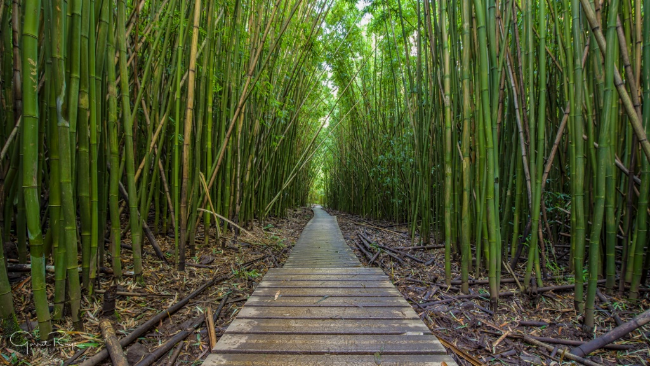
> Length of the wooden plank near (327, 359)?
43.5 inches
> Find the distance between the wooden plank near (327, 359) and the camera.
59.5 inches
